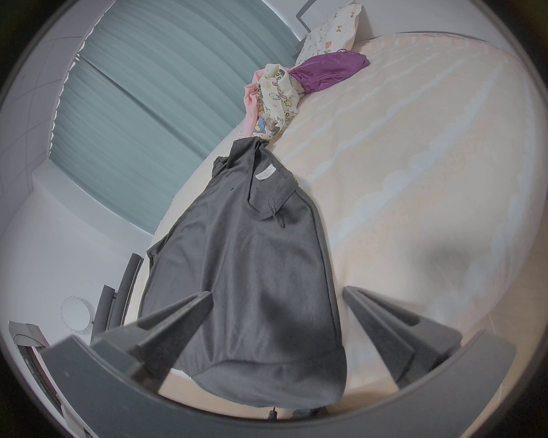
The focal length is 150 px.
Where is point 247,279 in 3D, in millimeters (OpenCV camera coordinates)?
(-23, 55, 129)

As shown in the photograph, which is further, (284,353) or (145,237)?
(145,237)

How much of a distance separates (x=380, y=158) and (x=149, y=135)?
2.038m

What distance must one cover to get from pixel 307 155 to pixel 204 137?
1.666 metres

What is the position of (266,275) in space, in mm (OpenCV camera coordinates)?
(-6, 47, 118)

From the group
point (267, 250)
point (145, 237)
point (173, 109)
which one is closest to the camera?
point (267, 250)

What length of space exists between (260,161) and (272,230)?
6.02 inches

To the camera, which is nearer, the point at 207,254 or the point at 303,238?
the point at 303,238

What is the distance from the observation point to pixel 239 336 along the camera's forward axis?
10.0cm

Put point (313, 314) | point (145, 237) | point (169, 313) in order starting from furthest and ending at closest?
point (145, 237), point (313, 314), point (169, 313)

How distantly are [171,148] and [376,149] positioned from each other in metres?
1.931

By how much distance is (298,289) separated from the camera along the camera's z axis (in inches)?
3.65

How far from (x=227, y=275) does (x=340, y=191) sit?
5.47 inches

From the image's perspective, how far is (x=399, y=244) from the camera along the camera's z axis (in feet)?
0.226

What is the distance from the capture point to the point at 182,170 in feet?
5.208

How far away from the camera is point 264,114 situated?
0.281 m

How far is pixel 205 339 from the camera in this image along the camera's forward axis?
0.377ft

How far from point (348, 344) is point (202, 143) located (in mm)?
1846

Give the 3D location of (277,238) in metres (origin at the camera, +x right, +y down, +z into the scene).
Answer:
(0.004, 0.017, 0.132)

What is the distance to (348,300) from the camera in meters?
0.071

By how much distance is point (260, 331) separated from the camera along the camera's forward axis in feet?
0.303

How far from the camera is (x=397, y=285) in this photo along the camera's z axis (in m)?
0.061

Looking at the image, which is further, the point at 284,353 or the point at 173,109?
the point at 173,109
